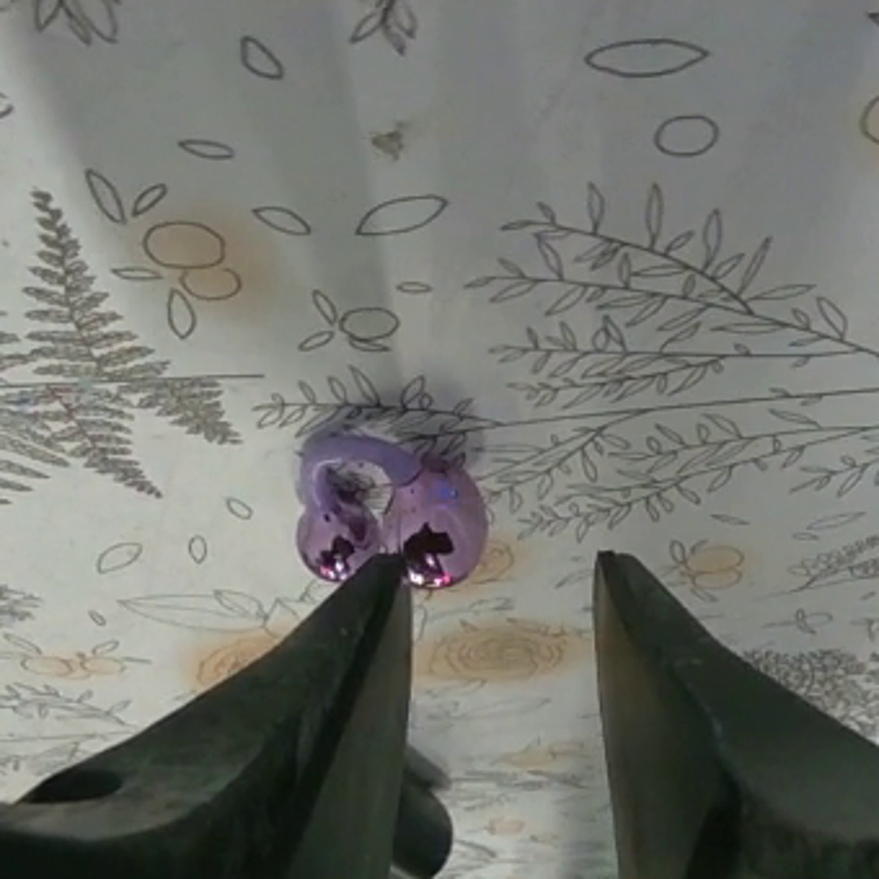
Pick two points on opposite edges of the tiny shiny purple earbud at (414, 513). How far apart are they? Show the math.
Actual span ≈ 2.6 cm
Edge pixels: (303, 505), (483, 519)
Apparent span = √((483 - 303)² + (519 - 505)²) = 181 px
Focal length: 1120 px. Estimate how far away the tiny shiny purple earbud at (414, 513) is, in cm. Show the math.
Distance = focal length × actual span / apparent span = 1120 × 2.6 / 181 = 16.1 cm
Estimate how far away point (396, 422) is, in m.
0.156
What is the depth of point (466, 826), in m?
0.328
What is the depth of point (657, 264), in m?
0.132
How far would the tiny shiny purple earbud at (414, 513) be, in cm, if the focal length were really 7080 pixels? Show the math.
Distance = focal length × actual span / apparent span = 7080 × 2.6 / 181 = 101.7 cm
